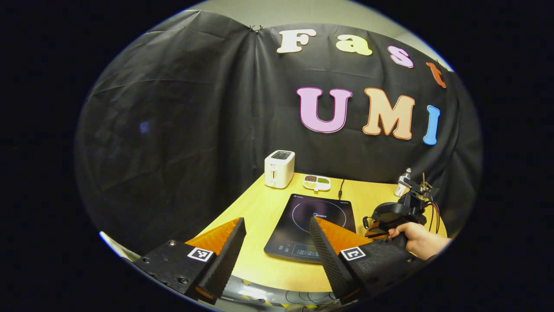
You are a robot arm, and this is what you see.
What distance is there between the point at [336, 131] and the point at [317, 135]?
a: 18.4 inches b: 4.5 inches c: 37.1 inches d: 9.1 inches
Answer:
b
What distance is there between the point at [216, 154] and the point at [262, 56]?
a: 67.4 inches b: 32.0 inches c: 141.8 inches d: 298.5 inches
Answer:
b
What distance is there between the point at [316, 60] and the point at [254, 134]?
a: 7.3 inches b: 14.0 inches c: 26.9 inches
Answer:
c
I need to know which of the point at [254, 134] and the point at [216, 154] is farther from the camera.
a: the point at [216, 154] b: the point at [254, 134]
Answer:
b
